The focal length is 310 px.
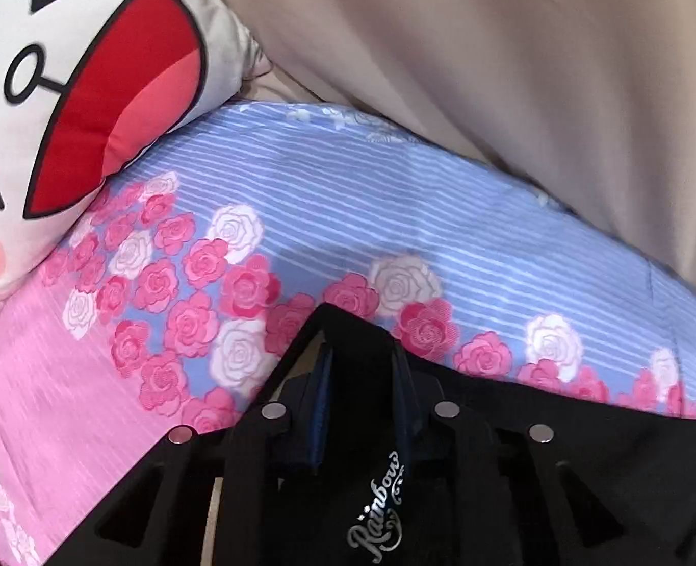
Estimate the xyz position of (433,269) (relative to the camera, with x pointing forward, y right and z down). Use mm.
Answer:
(175, 49, -8)

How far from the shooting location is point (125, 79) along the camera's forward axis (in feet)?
0.486

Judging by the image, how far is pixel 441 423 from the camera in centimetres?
7.6

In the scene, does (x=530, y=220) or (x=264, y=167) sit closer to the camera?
(x=530, y=220)

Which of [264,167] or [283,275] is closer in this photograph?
[283,275]

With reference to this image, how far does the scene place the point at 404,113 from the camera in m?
0.221

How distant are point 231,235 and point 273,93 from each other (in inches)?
6.74

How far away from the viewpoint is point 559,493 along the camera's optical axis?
46 mm

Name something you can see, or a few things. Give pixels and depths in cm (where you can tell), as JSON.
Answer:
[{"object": "white pillow", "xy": [57, 90]}, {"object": "flowered bedsheet", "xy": [362, 203], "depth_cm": 19.8}]

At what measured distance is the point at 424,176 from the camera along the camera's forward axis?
20.8 cm

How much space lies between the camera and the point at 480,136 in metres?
0.200

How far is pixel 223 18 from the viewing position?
0.167m

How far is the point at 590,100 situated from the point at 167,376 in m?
0.280

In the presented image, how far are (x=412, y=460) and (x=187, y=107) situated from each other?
28.5 cm

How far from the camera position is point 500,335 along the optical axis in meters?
0.155

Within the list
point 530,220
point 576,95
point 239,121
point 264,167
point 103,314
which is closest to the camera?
point 576,95

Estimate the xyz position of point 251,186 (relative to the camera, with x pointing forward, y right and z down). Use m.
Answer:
(0.208, -0.070, -0.068)

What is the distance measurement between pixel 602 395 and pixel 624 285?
0.290 feet
